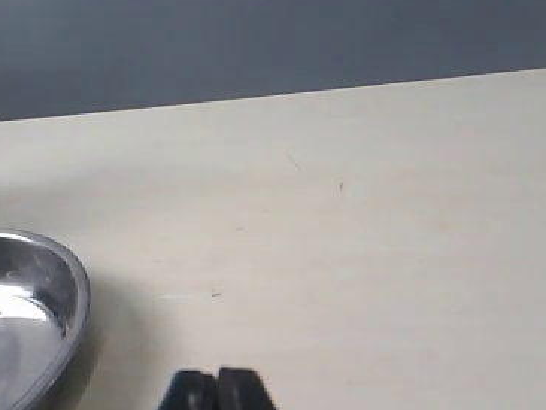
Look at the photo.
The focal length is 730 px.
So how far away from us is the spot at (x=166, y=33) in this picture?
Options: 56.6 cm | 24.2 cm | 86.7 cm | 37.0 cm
86.7 cm
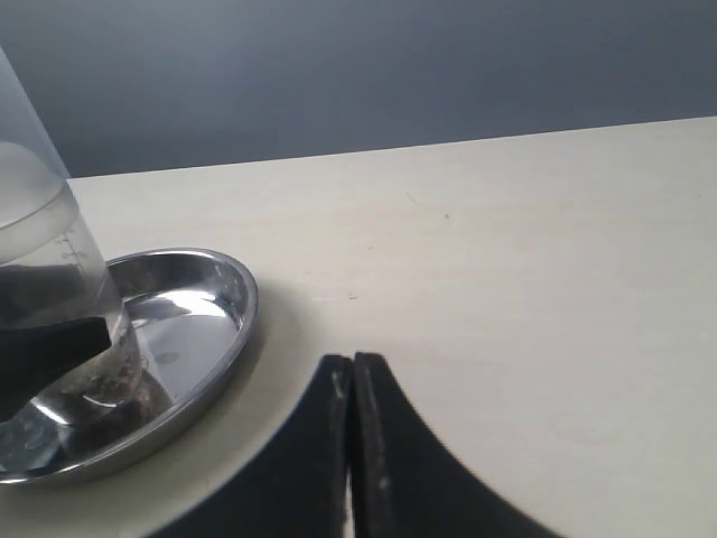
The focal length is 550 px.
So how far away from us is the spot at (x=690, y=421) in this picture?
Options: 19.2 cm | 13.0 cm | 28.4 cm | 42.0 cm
28.4 cm
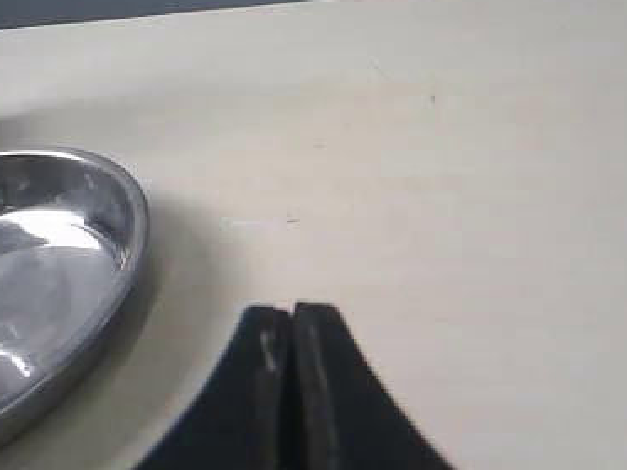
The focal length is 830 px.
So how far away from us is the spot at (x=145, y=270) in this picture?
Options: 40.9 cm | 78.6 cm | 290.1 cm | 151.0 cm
40.9 cm
